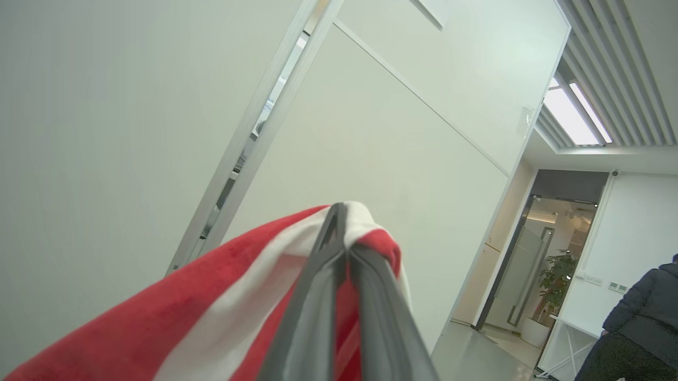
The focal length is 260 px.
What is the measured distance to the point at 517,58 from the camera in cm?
95.2

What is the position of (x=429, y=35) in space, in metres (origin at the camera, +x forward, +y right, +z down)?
(0.780, 0.277, -0.465)

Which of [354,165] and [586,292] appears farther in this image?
[586,292]

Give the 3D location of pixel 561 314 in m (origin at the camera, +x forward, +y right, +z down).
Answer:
(2.466, 2.190, 1.241)

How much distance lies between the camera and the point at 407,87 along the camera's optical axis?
0.773 m

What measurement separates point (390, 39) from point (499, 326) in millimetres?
3893

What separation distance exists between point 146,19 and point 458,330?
3492mm

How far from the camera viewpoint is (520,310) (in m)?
3.412

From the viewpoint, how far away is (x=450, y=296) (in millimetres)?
979

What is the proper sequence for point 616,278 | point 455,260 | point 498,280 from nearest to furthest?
1. point 455,260
2. point 616,278
3. point 498,280

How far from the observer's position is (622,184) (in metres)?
2.464

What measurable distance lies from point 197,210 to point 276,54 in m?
0.414

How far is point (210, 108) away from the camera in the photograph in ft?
1.912

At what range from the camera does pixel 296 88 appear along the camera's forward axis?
0.643 meters

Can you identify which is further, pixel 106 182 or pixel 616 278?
pixel 616 278

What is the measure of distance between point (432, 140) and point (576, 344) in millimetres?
2859

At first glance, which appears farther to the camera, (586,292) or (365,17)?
(586,292)

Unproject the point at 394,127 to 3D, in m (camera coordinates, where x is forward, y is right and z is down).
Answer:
(0.774, 0.166, -0.181)

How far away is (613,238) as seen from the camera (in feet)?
7.616

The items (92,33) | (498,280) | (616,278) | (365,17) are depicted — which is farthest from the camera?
(498,280)

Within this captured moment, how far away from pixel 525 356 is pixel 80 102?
400.5 centimetres

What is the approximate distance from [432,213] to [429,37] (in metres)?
0.556

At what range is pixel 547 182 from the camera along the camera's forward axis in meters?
3.327
